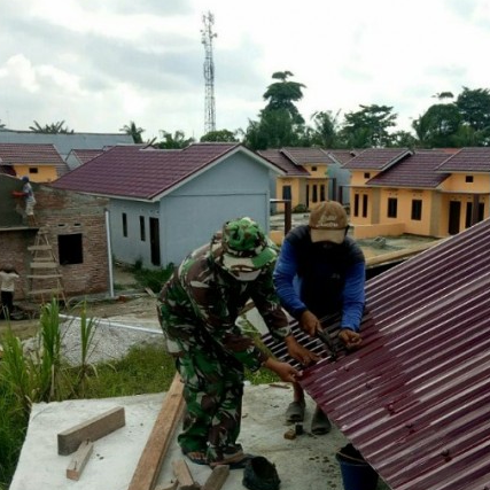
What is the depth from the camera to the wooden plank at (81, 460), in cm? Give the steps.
Edge pixels: (89, 441), (69, 479)
Actual span parallel to the image plane ~ 31.6 cm
Apparent span = sqrt((89 - 69)**2 + (479 - 441)**2) = 43 px
Focal length ~ 650 px
Depth = focal length * actual span / apparent span = 650 * 31.6 / 43 = 477.7 cm
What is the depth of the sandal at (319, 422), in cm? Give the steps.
Edge pixels: (318, 407), (318, 435)
Actual span parallel to the image plane ~ 23.7 cm
Apparent span = 435 - 407 = 28 px
Depth = focal length * actual span / apparent span = 650 * 23.7 / 28 = 550.2 cm
